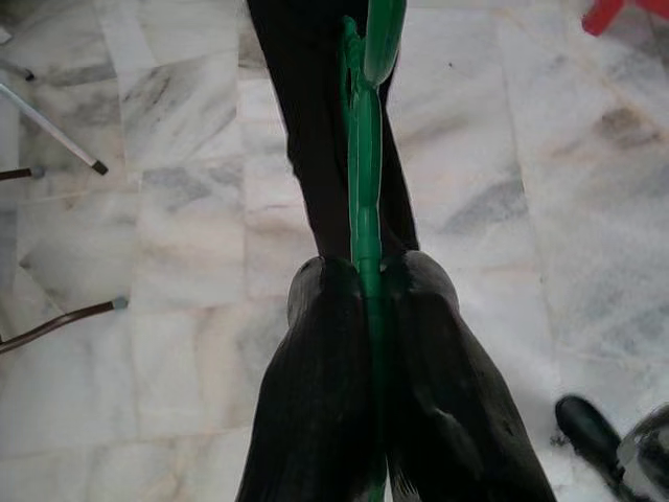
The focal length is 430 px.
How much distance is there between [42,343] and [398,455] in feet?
3.55

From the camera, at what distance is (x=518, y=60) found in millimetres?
934

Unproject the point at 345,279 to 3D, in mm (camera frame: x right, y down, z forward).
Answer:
(1, 5, 81)

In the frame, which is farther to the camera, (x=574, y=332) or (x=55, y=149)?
(x=55, y=149)

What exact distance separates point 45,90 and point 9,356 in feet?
2.23

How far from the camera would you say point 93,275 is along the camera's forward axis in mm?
930

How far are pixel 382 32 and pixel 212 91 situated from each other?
1037 mm

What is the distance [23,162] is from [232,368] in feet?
2.51

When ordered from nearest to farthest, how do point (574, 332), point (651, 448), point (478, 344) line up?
point (478, 344), point (651, 448), point (574, 332)

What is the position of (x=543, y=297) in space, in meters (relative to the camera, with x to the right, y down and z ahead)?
(0.377, 0.086, 0.781)

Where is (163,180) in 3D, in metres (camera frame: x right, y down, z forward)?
(-0.407, -0.163, 0.967)

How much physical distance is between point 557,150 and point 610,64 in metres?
0.25

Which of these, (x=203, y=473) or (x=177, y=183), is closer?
(x=203, y=473)

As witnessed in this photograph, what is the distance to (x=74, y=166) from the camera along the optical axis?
3.328 feet

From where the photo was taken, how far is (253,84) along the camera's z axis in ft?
3.27

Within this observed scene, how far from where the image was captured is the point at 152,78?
1.05 m

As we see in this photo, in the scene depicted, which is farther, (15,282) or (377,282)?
(15,282)

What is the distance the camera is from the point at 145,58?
107.0 cm

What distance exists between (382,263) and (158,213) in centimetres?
95.6

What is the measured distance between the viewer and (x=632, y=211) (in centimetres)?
80.1

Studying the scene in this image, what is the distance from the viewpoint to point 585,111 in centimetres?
88.4

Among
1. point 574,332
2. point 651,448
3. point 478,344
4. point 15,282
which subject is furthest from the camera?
point 15,282

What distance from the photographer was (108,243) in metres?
0.94
